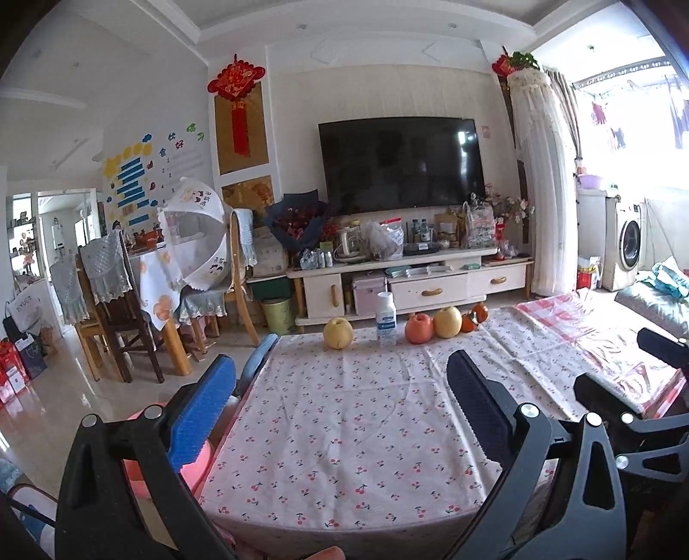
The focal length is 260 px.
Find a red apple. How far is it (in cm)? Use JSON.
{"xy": [419, 328], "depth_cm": 62.8}
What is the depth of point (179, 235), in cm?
144.4
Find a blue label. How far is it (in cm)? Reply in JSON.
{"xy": [386, 318], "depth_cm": 64.1}
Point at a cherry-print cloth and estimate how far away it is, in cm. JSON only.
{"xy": [358, 414], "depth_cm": 43.5}
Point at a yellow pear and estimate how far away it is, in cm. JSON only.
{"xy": [338, 333], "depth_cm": 66.4}
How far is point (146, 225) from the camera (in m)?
1.935
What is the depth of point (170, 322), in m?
1.313
